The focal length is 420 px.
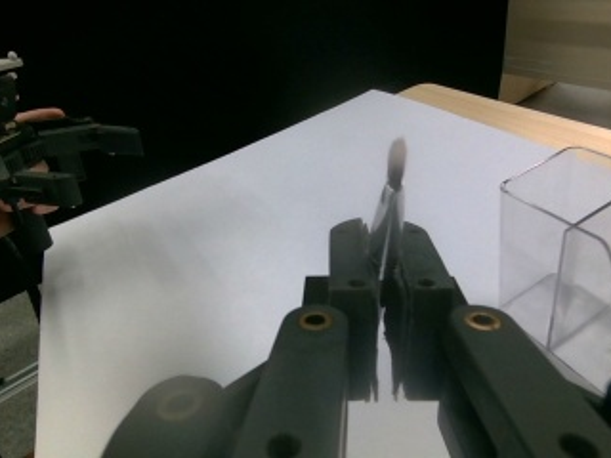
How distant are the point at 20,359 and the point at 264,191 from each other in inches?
51.06

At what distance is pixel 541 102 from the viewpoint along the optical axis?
1.795 m

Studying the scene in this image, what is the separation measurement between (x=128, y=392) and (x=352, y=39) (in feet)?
2.980

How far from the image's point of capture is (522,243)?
21.5 cm

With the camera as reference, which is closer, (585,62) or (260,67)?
(260,67)

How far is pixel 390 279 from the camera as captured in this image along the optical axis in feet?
0.284

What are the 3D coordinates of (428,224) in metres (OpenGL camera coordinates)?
(0.109, 0.004, -0.360)

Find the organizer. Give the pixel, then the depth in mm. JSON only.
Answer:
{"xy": [592, 250], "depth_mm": 173}

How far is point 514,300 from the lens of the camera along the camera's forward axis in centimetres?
24.6

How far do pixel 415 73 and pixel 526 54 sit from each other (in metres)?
0.699

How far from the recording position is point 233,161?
0.560m

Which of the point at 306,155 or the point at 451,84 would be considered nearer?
the point at 306,155

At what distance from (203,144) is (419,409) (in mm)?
808

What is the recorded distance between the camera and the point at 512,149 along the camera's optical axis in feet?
1.360

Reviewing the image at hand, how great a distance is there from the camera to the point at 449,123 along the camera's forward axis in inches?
19.47

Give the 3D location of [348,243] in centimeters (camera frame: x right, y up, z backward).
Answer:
(1.0, -0.3, -9.8)

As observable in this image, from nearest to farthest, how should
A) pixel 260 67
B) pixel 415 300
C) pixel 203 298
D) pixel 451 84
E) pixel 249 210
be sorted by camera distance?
pixel 415 300, pixel 203 298, pixel 249 210, pixel 260 67, pixel 451 84

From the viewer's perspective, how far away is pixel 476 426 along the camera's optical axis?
6.1 centimetres
